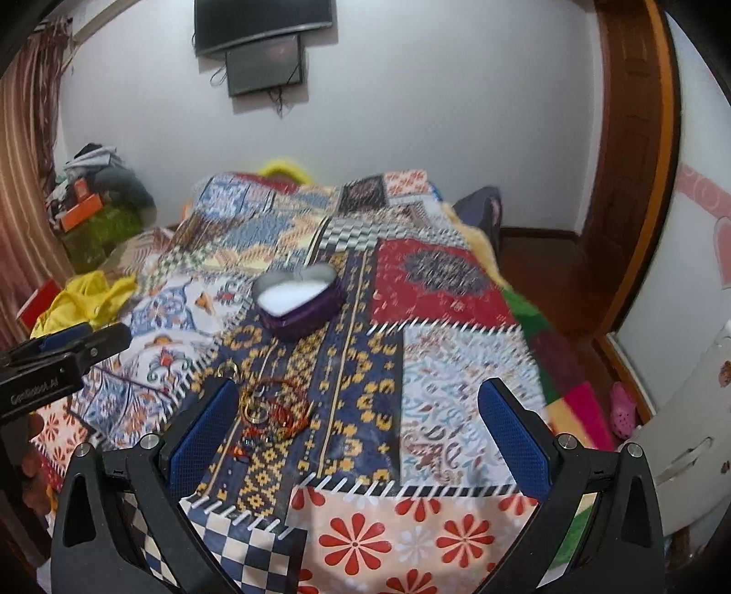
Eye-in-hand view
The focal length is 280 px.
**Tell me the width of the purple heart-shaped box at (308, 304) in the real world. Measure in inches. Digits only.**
3.4

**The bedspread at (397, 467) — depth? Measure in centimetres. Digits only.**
15.7

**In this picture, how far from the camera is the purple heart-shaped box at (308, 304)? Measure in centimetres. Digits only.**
26.3

